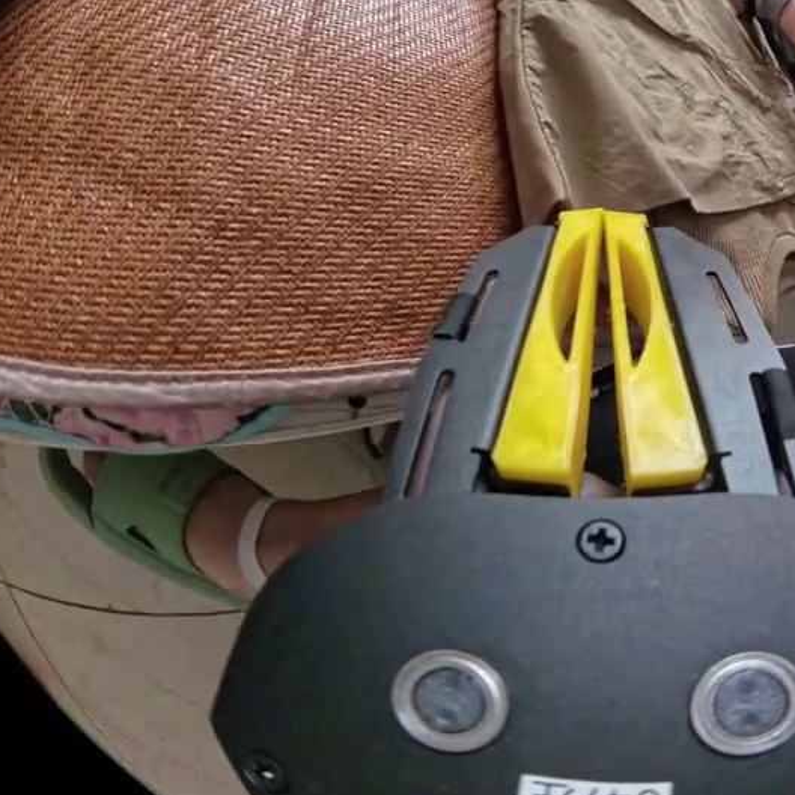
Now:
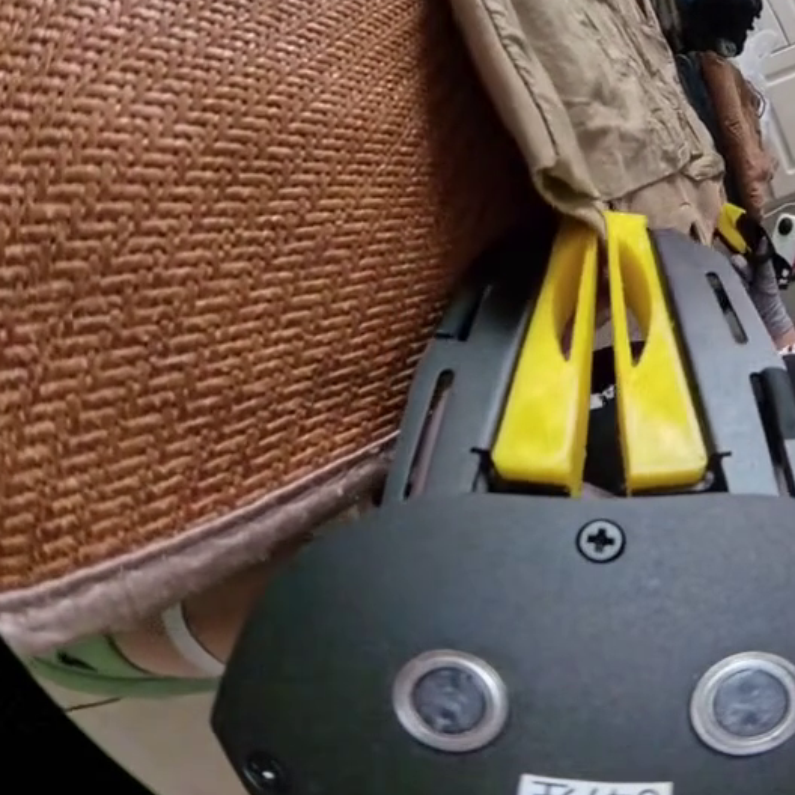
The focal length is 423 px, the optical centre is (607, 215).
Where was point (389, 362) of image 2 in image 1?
[434, 312]
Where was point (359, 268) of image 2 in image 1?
[421, 255]
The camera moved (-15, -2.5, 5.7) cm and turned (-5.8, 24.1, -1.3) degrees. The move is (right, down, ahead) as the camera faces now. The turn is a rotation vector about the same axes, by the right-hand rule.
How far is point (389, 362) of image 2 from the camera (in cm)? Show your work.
Same point in image 1: (434, 312)
Lens distortion: too large to triangulate
Depth ≈ 17.5 cm
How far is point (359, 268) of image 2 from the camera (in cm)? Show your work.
Same point in image 1: (421, 255)
Lens distortion: too large to triangulate
Depth ≈ 17.0 cm
